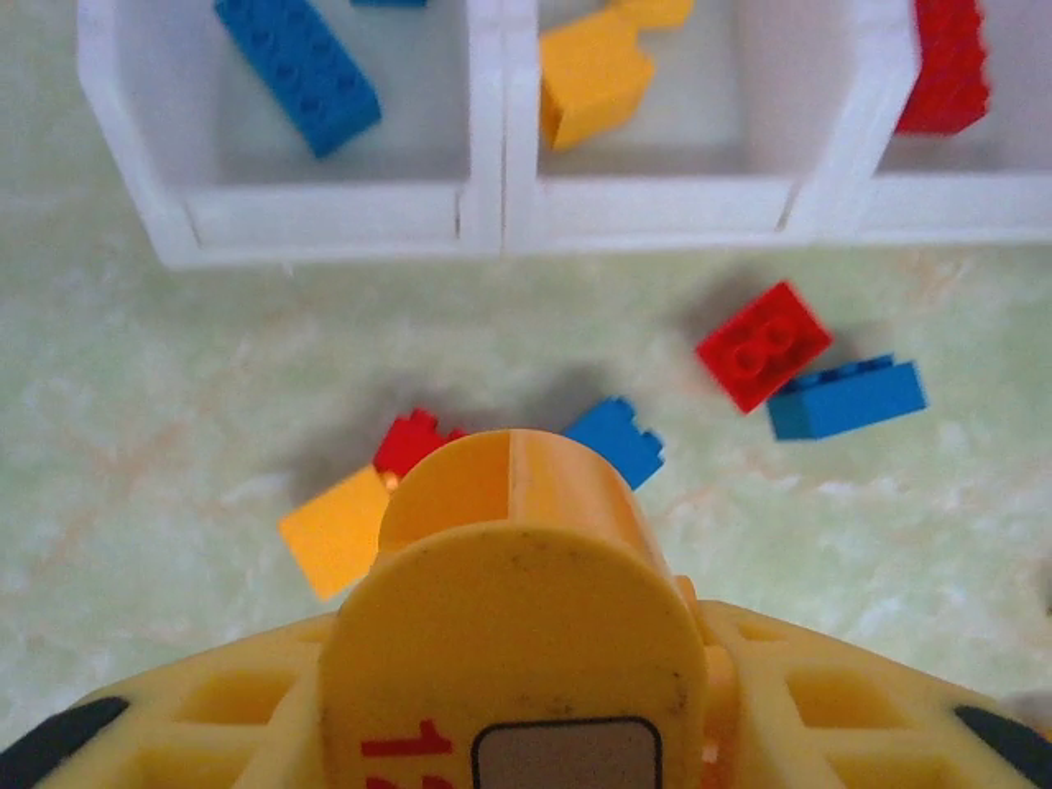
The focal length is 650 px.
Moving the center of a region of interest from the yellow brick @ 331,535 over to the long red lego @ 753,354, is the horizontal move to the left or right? right
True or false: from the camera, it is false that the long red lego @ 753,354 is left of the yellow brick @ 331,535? true
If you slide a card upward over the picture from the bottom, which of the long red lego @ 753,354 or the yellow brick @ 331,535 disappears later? the long red lego
